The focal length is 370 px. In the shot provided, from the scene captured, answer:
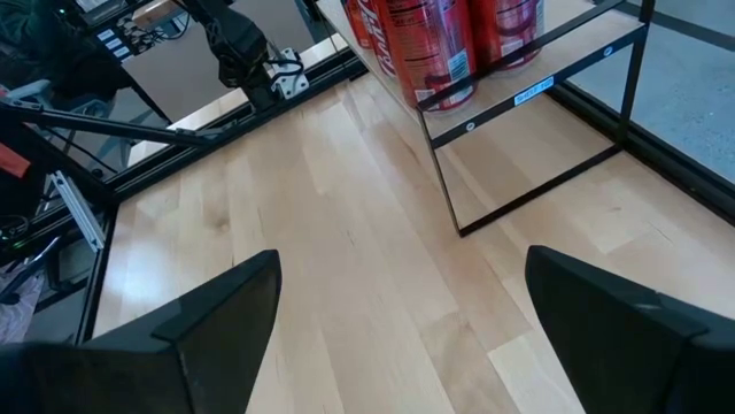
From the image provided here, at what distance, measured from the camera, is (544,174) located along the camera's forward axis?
0.422 metres

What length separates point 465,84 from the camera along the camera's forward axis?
28.3cm

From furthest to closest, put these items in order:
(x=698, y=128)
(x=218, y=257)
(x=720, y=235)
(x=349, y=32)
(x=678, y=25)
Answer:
(x=678, y=25), (x=698, y=128), (x=218, y=257), (x=349, y=32), (x=720, y=235)

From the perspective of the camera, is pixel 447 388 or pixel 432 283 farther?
pixel 432 283

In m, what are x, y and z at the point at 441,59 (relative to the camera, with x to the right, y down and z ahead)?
(0.056, -0.108, 0.275)

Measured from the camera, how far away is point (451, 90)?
284 millimetres

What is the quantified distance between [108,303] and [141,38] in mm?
1723

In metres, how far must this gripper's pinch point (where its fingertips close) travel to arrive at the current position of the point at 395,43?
0.217

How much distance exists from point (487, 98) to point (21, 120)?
0.685 meters

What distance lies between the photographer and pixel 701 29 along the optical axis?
1604mm

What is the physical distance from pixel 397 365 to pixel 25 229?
0.811 metres

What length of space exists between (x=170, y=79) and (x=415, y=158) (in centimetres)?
185.3

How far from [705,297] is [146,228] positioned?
734mm

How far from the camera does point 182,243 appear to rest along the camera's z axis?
0.579 m

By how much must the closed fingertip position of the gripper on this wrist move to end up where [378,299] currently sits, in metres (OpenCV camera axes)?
(0.003, 0.081, 0.293)

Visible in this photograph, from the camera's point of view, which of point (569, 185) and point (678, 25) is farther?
point (678, 25)

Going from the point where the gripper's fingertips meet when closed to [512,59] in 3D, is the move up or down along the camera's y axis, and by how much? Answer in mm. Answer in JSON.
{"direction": "up", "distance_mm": 130}

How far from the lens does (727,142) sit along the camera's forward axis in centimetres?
124.4

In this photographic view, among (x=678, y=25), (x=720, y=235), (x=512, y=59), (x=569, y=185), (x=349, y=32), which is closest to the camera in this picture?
(x=512, y=59)

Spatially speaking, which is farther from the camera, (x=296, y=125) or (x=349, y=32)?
(x=296, y=125)

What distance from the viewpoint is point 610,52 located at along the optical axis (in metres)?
0.306

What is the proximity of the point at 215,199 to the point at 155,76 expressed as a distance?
163.9cm

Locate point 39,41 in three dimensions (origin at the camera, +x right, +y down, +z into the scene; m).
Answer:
(-1.779, -0.897, 2.024)

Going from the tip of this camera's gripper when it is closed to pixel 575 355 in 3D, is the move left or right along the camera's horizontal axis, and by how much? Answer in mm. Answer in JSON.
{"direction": "right", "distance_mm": 37}

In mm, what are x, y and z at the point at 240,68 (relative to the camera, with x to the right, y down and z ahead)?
(-208, -229, 619)

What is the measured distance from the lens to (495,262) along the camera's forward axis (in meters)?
0.380

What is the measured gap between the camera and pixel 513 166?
444mm
